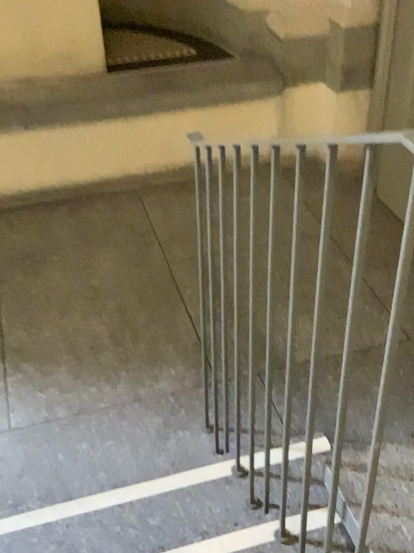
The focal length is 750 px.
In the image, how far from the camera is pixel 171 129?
12.1ft

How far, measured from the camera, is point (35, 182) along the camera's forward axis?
359 cm

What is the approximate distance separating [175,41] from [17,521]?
2761 millimetres

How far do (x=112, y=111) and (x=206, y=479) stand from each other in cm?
192

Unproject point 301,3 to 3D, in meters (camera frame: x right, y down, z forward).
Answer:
(0.44, -1.28, 3.48)

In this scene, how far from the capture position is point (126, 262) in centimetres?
320

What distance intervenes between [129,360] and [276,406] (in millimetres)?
672

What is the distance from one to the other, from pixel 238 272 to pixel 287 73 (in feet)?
7.08

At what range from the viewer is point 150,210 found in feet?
11.6

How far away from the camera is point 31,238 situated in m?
3.38

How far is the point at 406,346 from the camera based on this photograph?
8.59 ft

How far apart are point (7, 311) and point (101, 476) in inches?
36.9

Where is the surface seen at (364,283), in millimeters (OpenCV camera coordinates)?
(637, 28, 3005)

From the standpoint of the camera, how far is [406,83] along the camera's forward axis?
310 cm

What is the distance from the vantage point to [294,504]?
190cm

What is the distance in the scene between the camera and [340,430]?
53.7 inches

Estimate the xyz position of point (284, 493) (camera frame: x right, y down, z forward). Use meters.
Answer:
(0.20, 0.58, 1.98)

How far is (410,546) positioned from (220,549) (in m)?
0.43
